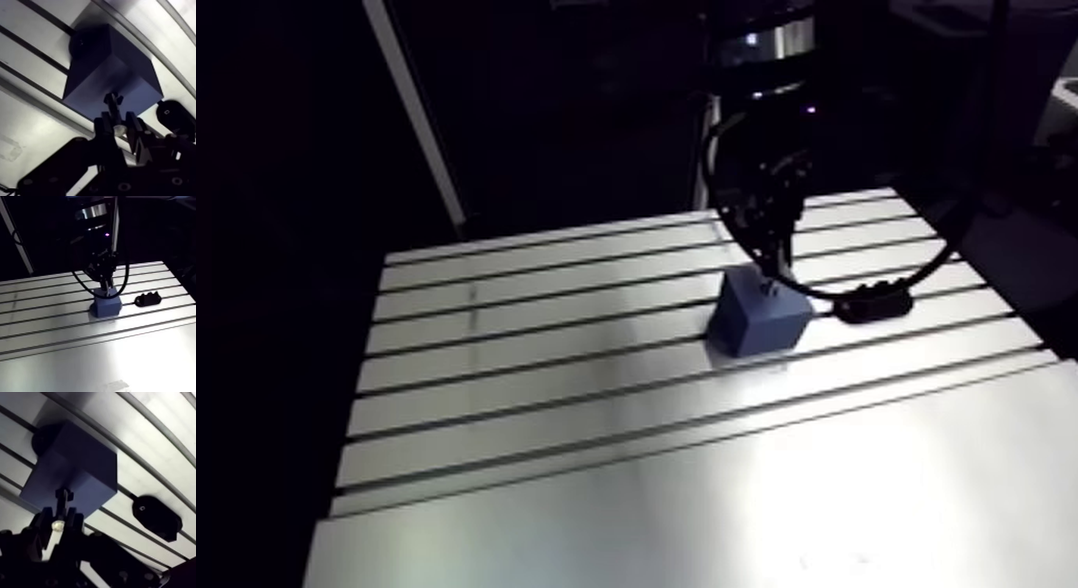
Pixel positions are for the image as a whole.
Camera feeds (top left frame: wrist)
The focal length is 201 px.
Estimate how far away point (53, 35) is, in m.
0.228
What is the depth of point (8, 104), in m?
0.296
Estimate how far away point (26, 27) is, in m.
0.222
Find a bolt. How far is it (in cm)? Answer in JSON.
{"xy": [113, 102], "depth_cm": 18.5}
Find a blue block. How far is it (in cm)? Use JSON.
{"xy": [108, 68], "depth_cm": 17.3}
